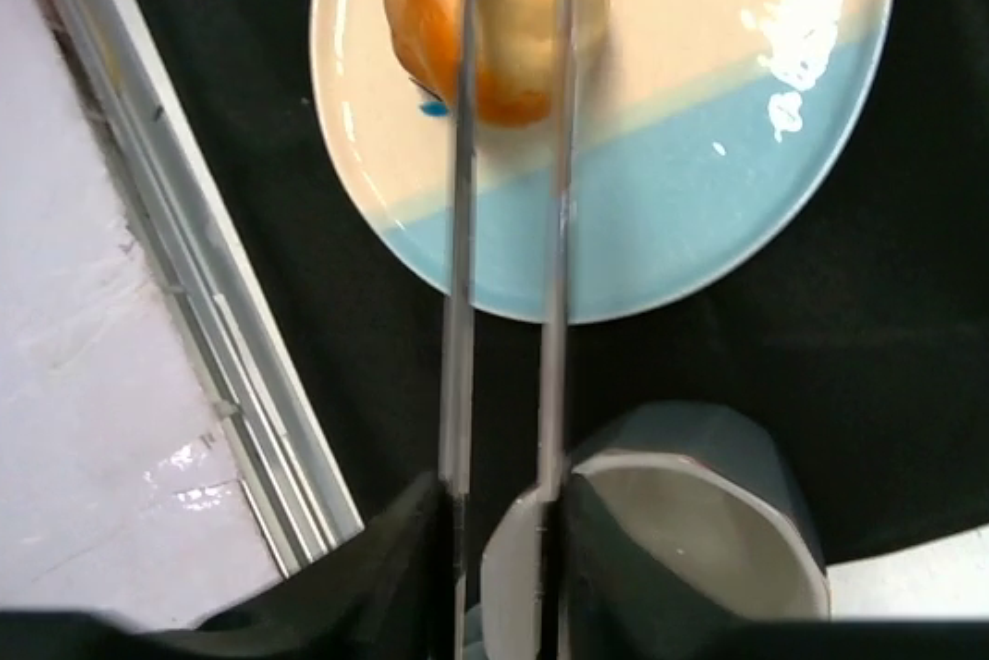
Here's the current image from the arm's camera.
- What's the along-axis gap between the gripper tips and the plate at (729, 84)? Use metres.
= 0.15
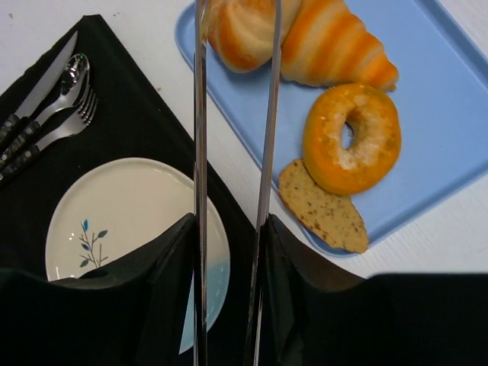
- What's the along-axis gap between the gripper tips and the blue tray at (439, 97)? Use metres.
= 0.16
